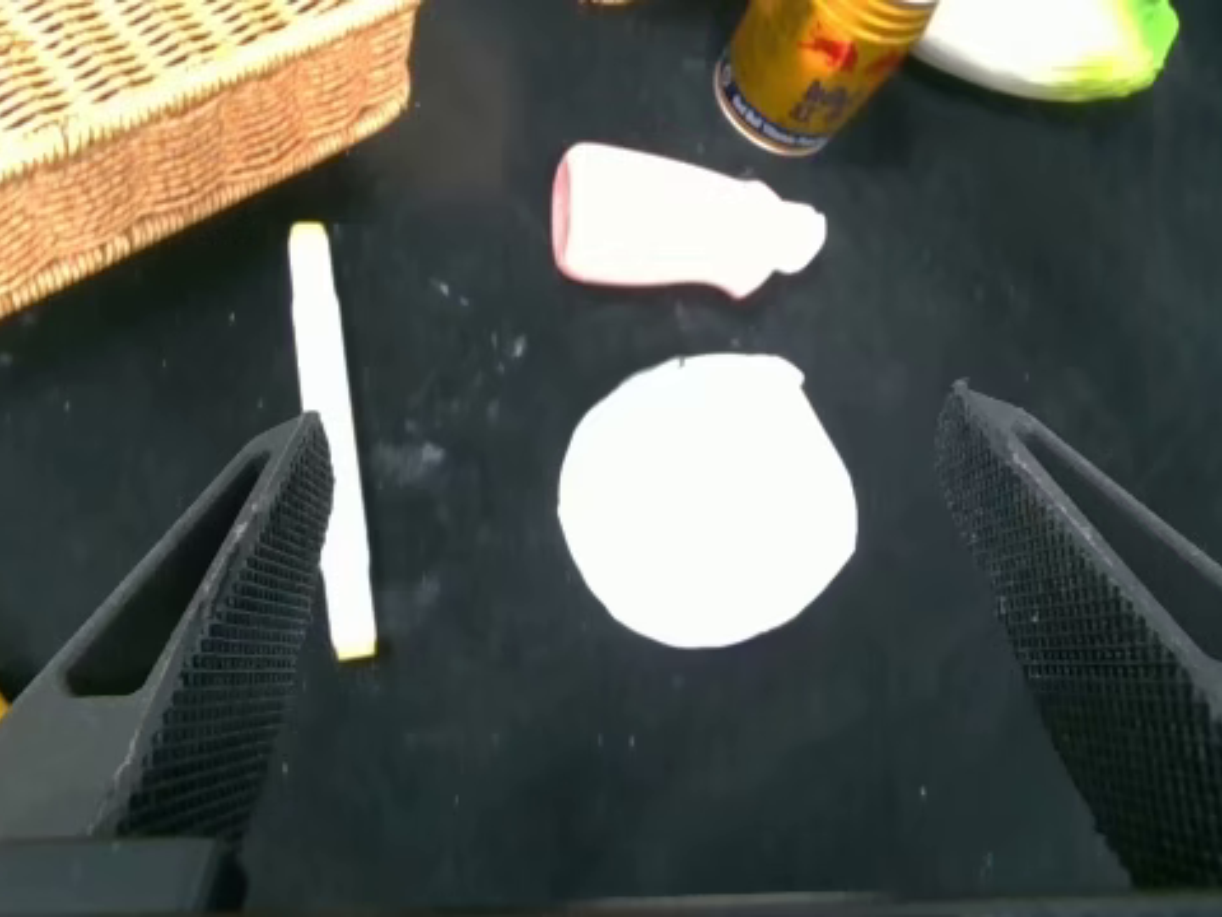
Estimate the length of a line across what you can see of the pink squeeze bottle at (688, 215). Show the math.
True size: about 5.0 cm
Edges: (677, 282), (697, 166)
Apparent size = sqrt((697 - 677)^2 + (282 - 166)^2) = 118 px
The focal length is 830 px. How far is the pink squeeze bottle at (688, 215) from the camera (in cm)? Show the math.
Depth = focal length * true size / apparent size = 830 * 5.0 / 118 = 35.2 cm
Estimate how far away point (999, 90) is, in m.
0.43
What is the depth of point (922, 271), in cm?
39.2
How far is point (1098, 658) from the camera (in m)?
0.09
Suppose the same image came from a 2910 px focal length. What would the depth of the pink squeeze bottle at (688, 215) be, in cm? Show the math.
Depth = focal length * true size / apparent size = 2910 * 5.0 / 118 = 123.3 cm
